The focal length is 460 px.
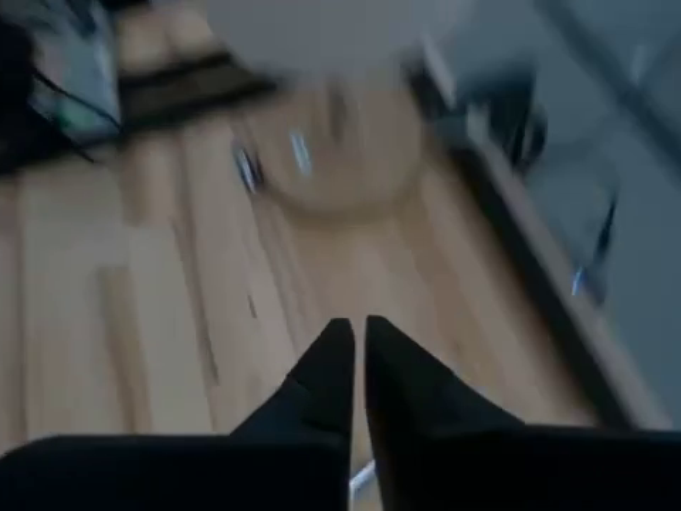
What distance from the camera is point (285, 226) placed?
0.392 meters

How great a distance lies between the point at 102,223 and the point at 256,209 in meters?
0.139

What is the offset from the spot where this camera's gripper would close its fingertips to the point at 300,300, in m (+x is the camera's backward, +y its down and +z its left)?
(-0.253, 0.016, 0.033)

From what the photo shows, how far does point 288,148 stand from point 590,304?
26.0cm

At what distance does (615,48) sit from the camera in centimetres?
165.0

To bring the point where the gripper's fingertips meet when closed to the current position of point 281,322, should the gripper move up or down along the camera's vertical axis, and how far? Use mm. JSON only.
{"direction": "down", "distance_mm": 33}

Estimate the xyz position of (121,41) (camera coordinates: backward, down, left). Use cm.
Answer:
(-49.7, -24.0, 24.6)

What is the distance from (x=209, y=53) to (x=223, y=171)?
5.80 inches

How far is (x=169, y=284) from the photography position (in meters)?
0.369

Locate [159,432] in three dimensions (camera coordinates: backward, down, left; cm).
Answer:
(-31.9, 12.7, 13.0)

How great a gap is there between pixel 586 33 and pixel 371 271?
1744 millimetres

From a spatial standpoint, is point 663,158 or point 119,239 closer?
point 119,239

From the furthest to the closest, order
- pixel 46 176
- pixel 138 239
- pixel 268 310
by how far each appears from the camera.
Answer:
1. pixel 46 176
2. pixel 138 239
3. pixel 268 310

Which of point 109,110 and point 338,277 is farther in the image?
point 109,110

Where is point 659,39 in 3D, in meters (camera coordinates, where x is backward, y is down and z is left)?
(-1.666, -0.738, -1.081)

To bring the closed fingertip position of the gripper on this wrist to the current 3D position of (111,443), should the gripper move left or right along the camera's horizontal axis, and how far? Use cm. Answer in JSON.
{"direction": "left", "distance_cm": 1.9}

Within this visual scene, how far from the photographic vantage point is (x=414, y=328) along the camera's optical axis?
0.352 m

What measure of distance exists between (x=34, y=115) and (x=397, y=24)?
0.343 metres

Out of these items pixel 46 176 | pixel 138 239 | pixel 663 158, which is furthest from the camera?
pixel 663 158

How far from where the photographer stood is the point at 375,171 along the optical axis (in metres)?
0.377

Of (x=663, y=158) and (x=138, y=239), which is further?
(x=663, y=158)

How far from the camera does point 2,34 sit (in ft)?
1.083

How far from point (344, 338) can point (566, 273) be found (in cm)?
31.1

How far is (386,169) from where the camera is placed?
1.238 ft

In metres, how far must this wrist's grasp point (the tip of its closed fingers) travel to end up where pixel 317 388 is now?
0.040

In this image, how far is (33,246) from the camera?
386 millimetres

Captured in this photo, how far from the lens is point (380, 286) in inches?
14.47
